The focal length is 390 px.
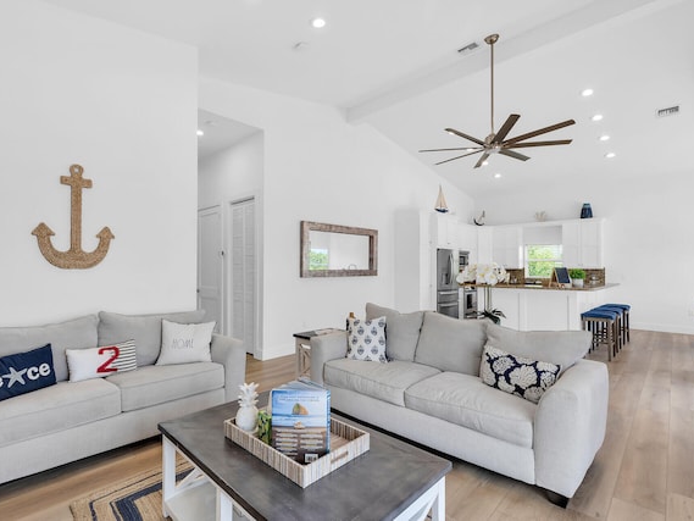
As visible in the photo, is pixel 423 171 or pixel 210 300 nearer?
pixel 210 300

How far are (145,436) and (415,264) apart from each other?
477 cm

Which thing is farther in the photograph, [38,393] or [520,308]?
[520,308]

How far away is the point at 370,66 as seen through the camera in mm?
4435

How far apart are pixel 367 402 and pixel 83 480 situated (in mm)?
1771

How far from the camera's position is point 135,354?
2.94 metres

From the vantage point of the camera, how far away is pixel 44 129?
9.67 ft

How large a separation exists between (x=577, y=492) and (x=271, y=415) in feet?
5.68

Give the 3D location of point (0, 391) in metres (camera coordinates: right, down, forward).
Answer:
(-1.98, 0.75, 2.20)

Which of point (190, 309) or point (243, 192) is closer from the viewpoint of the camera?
point (190, 309)

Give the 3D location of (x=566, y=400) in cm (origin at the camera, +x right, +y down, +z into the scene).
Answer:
(108, 69, 195)

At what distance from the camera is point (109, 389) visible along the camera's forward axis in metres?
2.45

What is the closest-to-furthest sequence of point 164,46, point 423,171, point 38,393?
point 38,393
point 164,46
point 423,171

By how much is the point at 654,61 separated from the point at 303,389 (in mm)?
4919

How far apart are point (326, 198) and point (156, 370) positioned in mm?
3436

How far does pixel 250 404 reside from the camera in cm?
181

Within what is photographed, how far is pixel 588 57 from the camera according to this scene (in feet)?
13.5

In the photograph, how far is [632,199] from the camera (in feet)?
23.8

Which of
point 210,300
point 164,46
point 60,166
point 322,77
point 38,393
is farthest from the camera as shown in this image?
point 210,300

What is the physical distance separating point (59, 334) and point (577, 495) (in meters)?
3.36

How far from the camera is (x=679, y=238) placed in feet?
22.4

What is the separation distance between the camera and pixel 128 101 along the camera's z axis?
3.37m

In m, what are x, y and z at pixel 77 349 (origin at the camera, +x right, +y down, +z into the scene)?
(-1.89, 0.62, 2.70)
